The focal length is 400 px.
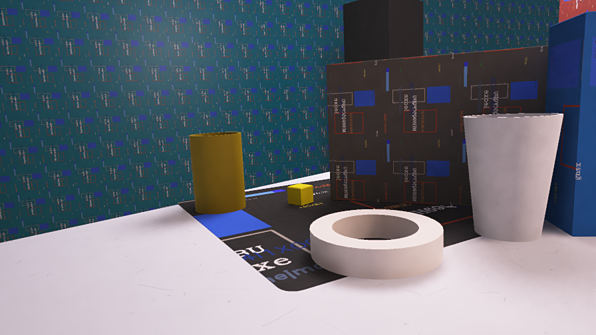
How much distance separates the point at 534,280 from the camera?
0.944 feet

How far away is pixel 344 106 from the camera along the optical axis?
52.8cm

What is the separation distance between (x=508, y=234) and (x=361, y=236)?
134mm

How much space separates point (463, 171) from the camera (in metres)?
0.486

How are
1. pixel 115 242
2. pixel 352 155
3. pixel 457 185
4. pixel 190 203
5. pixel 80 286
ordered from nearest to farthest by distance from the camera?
1. pixel 80 286
2. pixel 115 242
3. pixel 457 185
4. pixel 352 155
5. pixel 190 203

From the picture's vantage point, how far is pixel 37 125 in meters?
2.362

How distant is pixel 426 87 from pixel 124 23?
98.61 inches

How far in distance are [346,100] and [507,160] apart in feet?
0.751

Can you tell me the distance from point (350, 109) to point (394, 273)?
27.5cm

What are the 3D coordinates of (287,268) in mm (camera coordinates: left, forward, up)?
(9, 328, -84)

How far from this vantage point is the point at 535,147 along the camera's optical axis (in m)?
0.341

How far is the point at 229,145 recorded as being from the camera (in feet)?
1.657

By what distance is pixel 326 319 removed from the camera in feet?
0.817

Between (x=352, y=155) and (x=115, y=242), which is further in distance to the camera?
(x=352, y=155)

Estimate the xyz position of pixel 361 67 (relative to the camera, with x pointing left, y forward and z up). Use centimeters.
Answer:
(-8.2, 51.2, 12.9)

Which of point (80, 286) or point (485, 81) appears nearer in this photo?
point (80, 286)

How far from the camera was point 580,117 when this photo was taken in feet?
1.163

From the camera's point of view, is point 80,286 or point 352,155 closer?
point 80,286

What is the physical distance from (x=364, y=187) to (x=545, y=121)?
0.241 metres

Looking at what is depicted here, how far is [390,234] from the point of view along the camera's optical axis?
38.7 cm

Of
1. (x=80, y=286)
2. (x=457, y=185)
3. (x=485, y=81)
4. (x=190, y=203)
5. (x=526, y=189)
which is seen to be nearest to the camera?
(x=80, y=286)

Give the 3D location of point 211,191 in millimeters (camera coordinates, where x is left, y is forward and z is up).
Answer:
(110, 506, -30)

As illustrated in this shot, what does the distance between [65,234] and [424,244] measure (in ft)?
1.283
